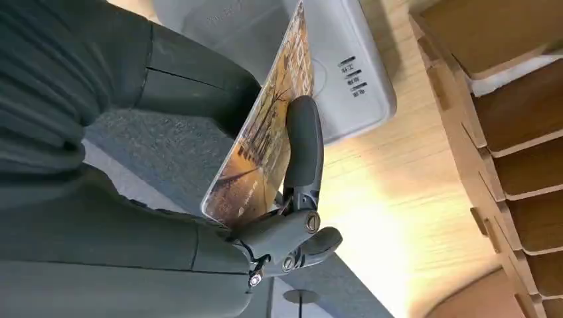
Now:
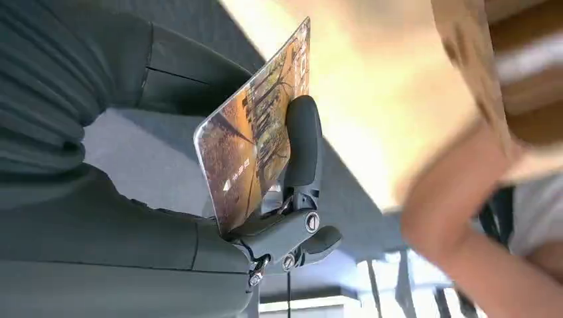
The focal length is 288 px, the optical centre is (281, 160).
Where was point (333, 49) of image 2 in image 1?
[357, 196]
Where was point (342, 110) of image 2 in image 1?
[364, 243]
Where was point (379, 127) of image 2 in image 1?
[403, 259]
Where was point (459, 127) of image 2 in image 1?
[492, 264]
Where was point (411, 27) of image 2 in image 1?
[437, 183]
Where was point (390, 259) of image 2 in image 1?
out of view
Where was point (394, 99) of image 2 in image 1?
[420, 238]
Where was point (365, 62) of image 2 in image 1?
[389, 207]
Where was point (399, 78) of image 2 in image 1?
[425, 221]
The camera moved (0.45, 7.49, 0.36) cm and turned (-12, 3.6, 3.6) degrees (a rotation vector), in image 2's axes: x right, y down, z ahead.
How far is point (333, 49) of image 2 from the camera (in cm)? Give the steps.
In image 1: (357, 196)
Lens distortion: small
Corrected for the turn = (357, 196) rotated by (12, -3.6, -3.6) degrees = (338, 131)
Disparity in y = 131 - 49 = 82 px
Pixels from centre = 131 - 160 = -29 px
Depth = (focal length · move down - pixels from centre · move ahead) / disparity = (288 · 7.49 - (-29) · 0.36) / 82 = (2157.12 - (-10.44)) / 82 = 2167.56 / 82 = 26.4 cm
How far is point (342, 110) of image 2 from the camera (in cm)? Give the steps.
In image 1: (364, 243)
Lens distortion: small
Corrected for the turn = (364, 243) rotated by (12, -3.6, -3.6) degrees = (345, 175)
Disparity in y = 175 - 110 = 65 px
Pixels from centre = 175 - 160 = 15 px
Depth = (focal length · move down - pixels from centre · move ahead) / disparity = (288 · 7.49 - 15 · 0.36) / 65 = (2157.12 - 5.4) / 65 = 2151.72 / 65 = 33.1 cm
